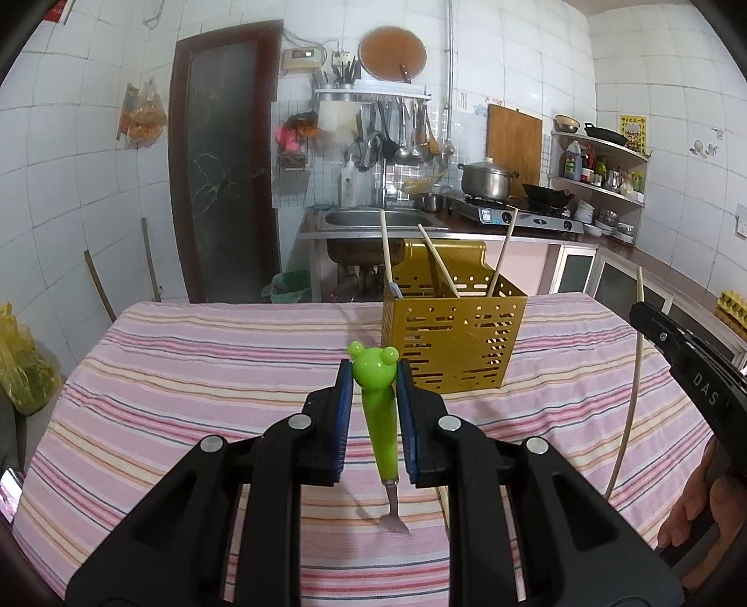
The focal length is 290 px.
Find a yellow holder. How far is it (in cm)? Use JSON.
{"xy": [457, 342], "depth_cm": 29.4}
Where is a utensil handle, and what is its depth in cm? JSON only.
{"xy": [429, 243], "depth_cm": 32.0}
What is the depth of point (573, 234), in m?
1.251
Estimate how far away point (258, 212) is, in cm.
144.9
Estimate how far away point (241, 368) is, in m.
0.340
